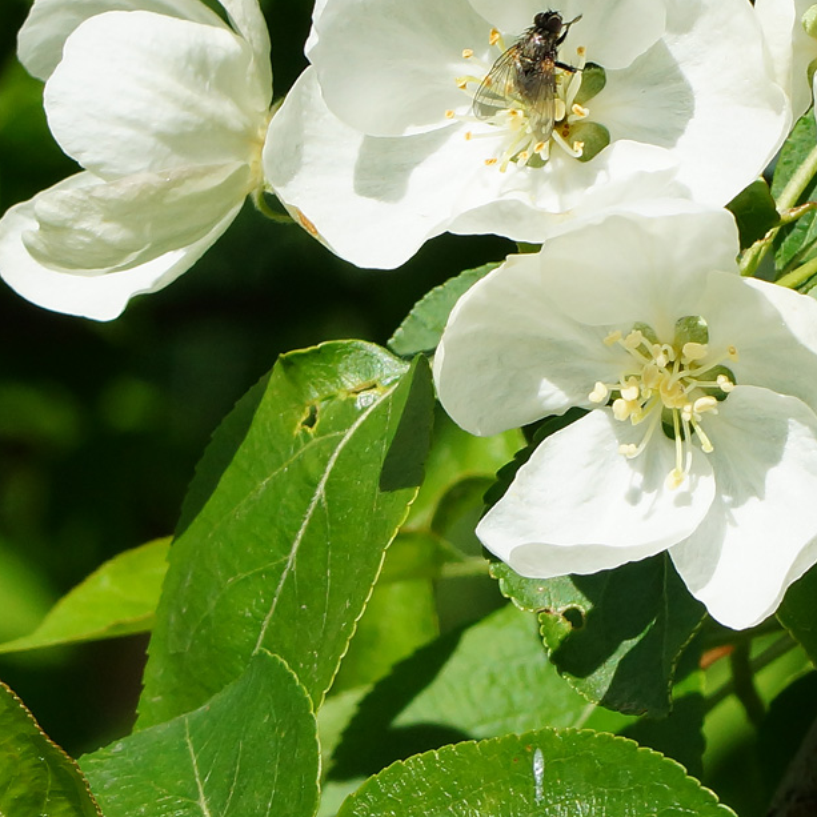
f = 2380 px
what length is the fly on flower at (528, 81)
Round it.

0.01 metres

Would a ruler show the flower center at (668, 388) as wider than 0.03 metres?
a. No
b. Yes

a.

